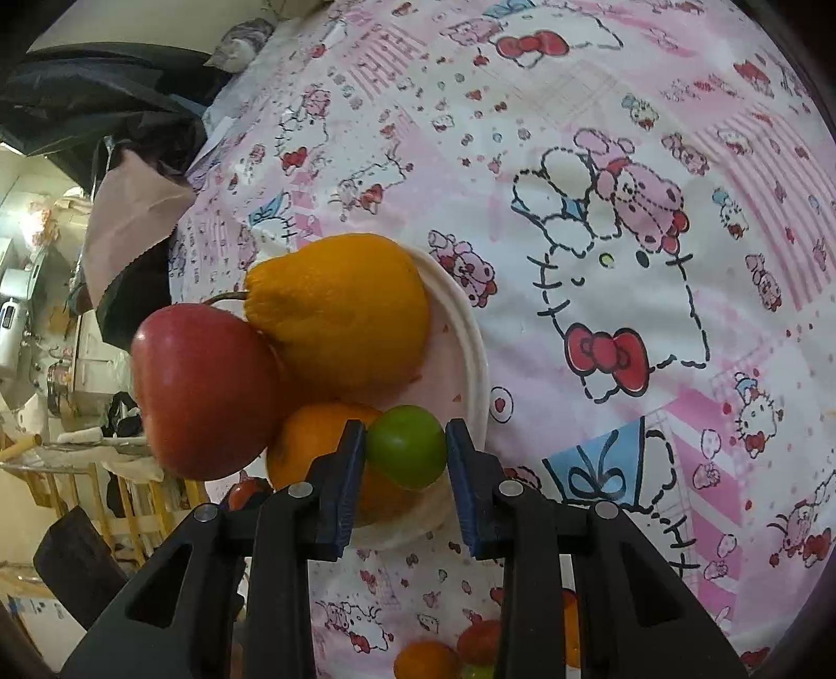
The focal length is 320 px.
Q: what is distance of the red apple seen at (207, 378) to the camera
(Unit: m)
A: 0.103 metres
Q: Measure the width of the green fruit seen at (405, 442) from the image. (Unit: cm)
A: 3.2 centimetres
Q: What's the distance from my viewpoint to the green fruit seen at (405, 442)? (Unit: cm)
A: 11.3 centimetres
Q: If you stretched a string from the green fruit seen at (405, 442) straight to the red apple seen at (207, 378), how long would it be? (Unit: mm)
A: 77 millimetres
